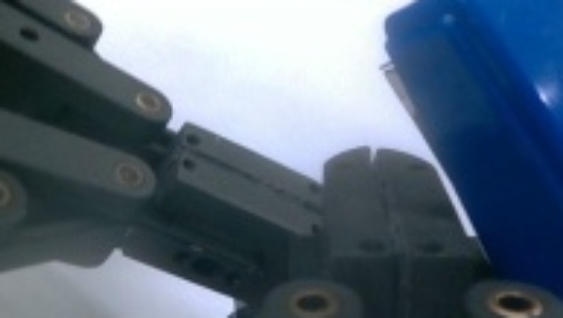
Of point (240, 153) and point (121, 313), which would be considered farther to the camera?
point (121, 313)

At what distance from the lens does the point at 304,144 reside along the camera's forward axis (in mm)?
218

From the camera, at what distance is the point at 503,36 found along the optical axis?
0.072 metres

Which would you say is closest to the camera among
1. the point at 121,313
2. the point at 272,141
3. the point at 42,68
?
the point at 42,68

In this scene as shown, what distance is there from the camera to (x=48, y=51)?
114mm

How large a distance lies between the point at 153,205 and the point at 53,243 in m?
0.018

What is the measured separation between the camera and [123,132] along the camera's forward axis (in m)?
0.117

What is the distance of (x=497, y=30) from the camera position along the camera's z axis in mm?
72

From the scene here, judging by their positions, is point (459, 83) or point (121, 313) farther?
point (121, 313)

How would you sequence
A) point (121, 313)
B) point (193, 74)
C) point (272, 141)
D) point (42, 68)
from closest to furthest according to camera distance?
point (42, 68), point (121, 313), point (272, 141), point (193, 74)

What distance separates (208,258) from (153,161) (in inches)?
0.81

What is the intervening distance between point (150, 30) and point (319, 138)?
9.8cm

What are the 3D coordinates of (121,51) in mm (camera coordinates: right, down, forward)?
(-64, -43, 260)

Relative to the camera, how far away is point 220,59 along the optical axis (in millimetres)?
256

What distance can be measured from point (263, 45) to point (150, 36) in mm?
48

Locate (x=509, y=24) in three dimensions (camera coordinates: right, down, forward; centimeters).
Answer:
(2.7, -1.6, 7.3)

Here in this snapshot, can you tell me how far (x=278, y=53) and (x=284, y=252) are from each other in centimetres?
15.7

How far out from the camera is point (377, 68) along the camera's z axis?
0.830 feet

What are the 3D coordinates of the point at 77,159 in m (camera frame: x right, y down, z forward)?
(-0.031, 0.000, 0.097)

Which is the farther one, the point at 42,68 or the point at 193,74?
the point at 193,74

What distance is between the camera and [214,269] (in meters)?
0.119

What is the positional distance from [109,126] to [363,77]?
14.9cm

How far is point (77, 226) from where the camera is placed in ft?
0.328
